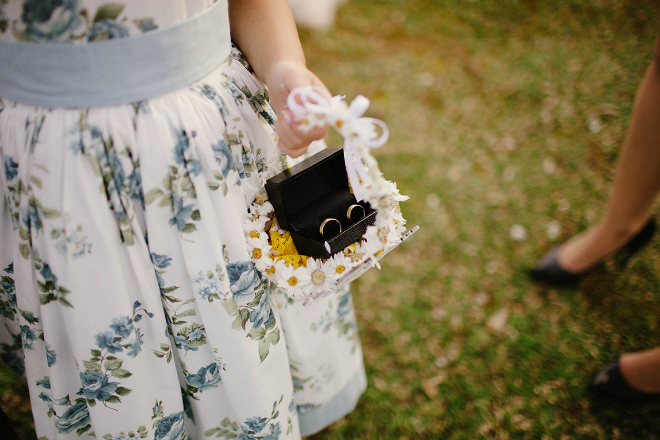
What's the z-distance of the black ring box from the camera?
~46 centimetres
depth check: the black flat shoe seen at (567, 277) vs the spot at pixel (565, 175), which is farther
the spot at pixel (565, 175)
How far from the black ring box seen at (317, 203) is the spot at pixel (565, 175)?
~76 centimetres
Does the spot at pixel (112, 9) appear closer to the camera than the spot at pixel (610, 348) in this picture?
yes
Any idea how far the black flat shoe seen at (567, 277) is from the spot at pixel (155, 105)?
~72 centimetres
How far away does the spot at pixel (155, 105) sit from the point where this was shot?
~39 centimetres
